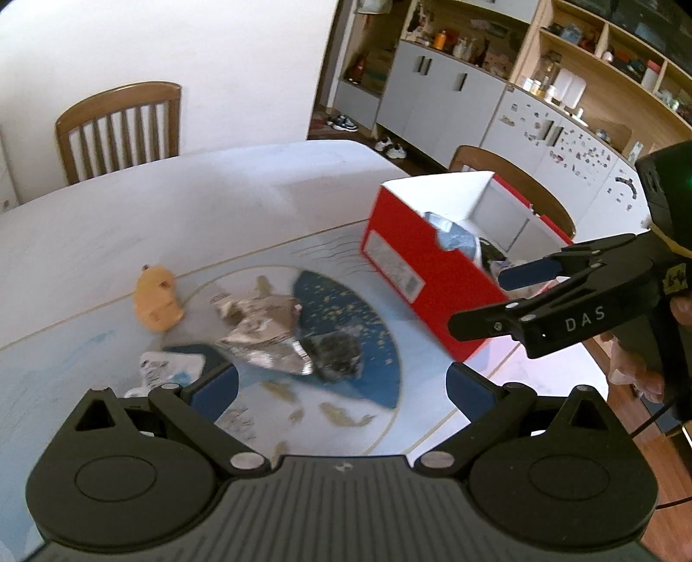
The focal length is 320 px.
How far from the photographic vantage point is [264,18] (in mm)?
827

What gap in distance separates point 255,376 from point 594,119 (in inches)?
90.75

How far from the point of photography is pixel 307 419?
0.892ft

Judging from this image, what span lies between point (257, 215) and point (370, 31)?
2.88 m

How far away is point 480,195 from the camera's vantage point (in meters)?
0.53

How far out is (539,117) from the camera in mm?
1459

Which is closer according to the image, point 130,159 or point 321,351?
point 321,351

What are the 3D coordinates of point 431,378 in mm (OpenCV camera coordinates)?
(95, 96, 328)

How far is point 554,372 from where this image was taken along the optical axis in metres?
0.37

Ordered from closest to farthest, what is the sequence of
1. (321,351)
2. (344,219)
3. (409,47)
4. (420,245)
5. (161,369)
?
(161,369) → (321,351) → (420,245) → (344,219) → (409,47)

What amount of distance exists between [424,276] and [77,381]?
38.8 cm

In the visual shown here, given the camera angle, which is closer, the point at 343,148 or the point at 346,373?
the point at 346,373

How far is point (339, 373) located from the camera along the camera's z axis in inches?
11.89

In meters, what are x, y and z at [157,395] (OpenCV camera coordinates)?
(-0.055, 0.031, 0.081)

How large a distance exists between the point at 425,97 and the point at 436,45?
1.664 ft

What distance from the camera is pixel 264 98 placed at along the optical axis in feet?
3.60

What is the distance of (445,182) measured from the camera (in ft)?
1.43

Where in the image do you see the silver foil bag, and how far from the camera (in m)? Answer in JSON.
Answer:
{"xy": [264, 337], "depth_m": 0.270}

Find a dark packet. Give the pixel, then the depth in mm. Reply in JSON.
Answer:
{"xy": [337, 361], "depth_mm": 299}
